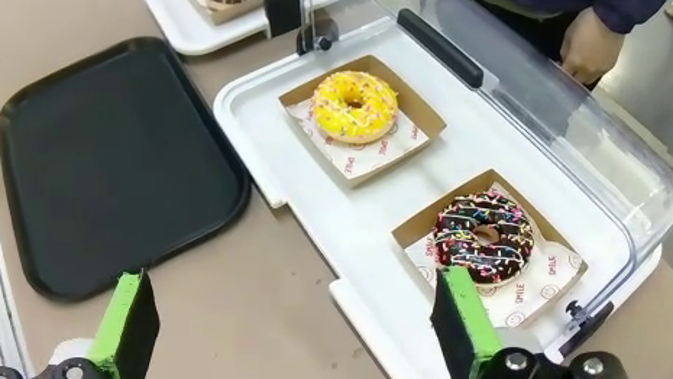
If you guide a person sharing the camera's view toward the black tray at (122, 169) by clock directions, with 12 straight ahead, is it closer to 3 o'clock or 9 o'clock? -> 9 o'clock
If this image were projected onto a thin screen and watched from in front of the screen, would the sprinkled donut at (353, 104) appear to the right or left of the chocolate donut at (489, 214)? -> left
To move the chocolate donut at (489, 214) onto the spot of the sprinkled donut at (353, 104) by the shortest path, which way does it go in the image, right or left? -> left
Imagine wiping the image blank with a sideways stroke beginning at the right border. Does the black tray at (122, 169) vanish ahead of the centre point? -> no
